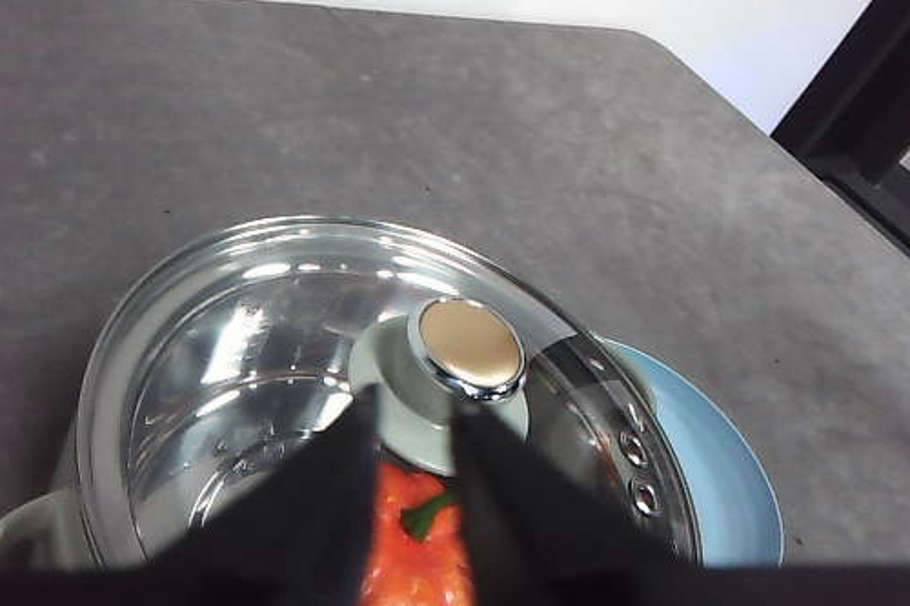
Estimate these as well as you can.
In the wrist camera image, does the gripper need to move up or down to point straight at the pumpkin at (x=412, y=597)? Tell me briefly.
Camera frame says down.
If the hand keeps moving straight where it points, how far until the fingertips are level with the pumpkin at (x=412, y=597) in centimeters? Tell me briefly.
10.9 centimetres more.
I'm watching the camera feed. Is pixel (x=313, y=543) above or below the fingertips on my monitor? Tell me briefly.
In the picture, pixel (x=313, y=543) is below the fingertips.
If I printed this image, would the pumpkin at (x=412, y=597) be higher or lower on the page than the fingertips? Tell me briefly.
In the image, the pumpkin at (x=412, y=597) appears lower than the fingertips.
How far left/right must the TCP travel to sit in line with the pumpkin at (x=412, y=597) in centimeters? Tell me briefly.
Around 0.1 centimetres to the left.
